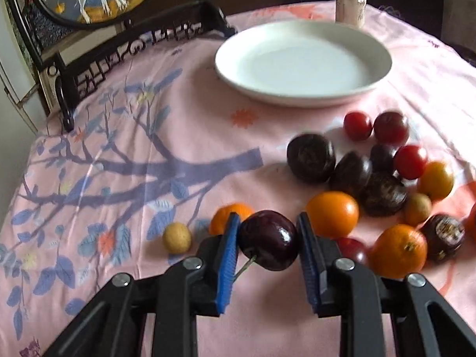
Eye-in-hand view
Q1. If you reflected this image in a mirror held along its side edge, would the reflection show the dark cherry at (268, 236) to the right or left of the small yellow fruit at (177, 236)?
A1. Left

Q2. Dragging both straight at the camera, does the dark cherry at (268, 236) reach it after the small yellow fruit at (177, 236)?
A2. No

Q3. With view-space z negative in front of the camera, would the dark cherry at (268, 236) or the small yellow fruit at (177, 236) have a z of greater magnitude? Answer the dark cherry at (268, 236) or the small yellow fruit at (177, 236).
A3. The small yellow fruit

